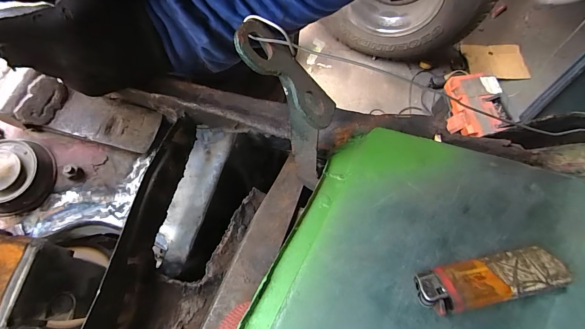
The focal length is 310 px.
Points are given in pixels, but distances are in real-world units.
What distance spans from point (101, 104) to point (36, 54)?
0.088 m

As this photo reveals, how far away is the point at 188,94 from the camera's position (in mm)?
306

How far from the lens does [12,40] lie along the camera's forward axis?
8.80 inches

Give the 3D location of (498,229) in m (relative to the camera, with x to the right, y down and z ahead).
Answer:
(0.130, 0.041, 0.204)

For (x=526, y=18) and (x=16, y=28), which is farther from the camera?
(x=526, y=18)

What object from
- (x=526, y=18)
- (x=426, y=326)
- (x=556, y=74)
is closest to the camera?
(x=426, y=326)

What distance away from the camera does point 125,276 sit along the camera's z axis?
250 millimetres

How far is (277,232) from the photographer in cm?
33.9

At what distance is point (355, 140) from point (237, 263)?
0.566 feet

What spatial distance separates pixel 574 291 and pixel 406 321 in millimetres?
91

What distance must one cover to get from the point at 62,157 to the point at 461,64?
1.627 meters

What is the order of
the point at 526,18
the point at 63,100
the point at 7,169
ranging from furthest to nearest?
the point at 526,18 > the point at 63,100 > the point at 7,169

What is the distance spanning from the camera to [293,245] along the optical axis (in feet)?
0.764

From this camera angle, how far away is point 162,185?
0.287m

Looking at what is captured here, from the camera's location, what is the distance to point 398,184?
0.220 m

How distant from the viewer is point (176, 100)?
300 millimetres

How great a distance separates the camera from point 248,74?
0.539m

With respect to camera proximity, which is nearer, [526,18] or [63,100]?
[63,100]

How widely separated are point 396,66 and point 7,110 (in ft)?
5.114

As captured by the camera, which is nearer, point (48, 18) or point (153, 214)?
point (48, 18)

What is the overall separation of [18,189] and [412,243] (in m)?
0.341

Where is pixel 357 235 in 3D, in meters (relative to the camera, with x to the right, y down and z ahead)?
(0.042, 0.046, 0.203)

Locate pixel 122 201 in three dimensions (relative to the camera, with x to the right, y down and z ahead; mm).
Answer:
(-178, 38, 311)
